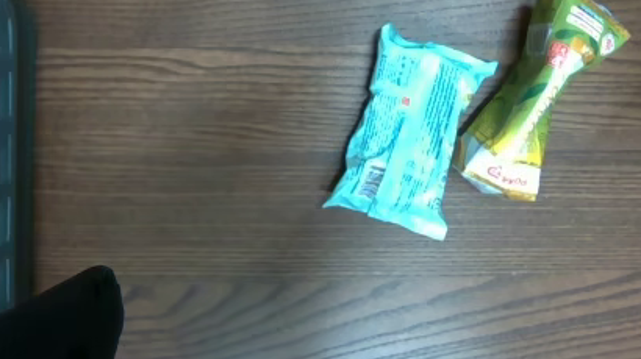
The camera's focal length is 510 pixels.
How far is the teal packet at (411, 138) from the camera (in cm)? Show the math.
Physical span ≈ 12.1 cm
Endpoints: (384, 221), (441, 46)
Apparent span = √((441 - 384)² + (221 - 46)²) = 184 px
Depth = focal length × physical span / apparent span = 510 × 12.1 / 184 = 33.5 cm
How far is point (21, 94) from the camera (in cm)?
31.2
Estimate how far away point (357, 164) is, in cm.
33.0
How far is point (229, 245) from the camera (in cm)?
35.2
